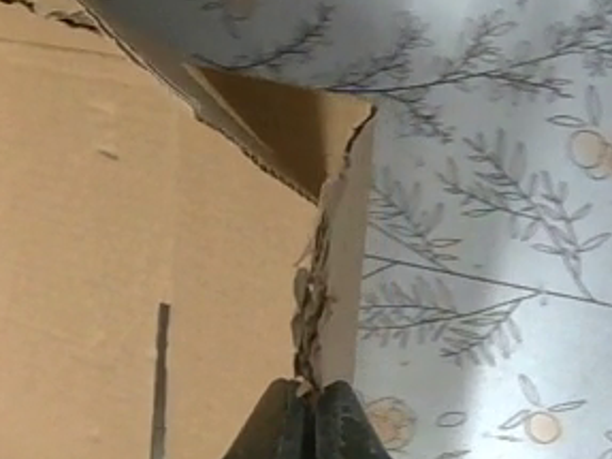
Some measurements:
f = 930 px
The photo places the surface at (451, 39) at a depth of 24 centimeters.
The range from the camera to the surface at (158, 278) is 23 centimeters.
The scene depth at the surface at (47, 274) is 26 centimeters.
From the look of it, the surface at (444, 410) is 26 centimeters from the camera.
